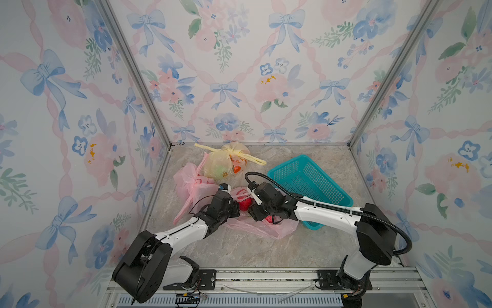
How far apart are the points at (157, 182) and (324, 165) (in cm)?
98.3
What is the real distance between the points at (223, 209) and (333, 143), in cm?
92.0
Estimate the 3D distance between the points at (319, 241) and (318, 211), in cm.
40.1
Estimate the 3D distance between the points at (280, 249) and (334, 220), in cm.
41.0
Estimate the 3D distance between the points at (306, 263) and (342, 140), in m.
0.83
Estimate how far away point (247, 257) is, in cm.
81.6
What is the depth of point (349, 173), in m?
1.09
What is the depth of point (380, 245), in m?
0.44
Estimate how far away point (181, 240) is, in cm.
50.7
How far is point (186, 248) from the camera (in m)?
0.84
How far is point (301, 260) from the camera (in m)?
0.81
